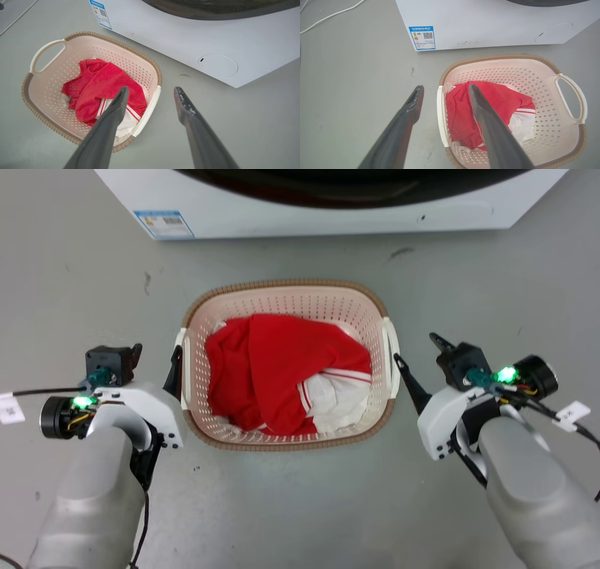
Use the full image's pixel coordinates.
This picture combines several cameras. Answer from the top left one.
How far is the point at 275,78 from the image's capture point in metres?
0.48

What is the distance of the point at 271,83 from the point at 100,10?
2.478ft

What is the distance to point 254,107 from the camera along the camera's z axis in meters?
0.42

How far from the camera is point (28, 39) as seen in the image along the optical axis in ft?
1.69

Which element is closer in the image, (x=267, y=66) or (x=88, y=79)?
(x=267, y=66)

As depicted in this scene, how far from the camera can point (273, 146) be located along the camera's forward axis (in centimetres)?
36.6

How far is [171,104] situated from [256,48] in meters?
0.28

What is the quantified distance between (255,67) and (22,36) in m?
0.95

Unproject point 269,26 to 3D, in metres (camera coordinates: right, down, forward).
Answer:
(0.239, -0.112, 0.212)

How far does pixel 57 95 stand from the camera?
345mm

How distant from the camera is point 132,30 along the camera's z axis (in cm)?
43.1

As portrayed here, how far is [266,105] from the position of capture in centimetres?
42.7

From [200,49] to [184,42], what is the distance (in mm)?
55

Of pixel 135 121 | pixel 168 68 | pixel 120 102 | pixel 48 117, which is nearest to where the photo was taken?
pixel 120 102

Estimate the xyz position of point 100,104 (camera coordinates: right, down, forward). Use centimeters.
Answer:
(-14.1, 6.3, 33.0)

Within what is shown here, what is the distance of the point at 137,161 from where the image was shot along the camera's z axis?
0.34 m

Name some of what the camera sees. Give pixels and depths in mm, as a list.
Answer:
- basket (77, 51): 357 mm

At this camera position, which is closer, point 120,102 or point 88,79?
point 120,102
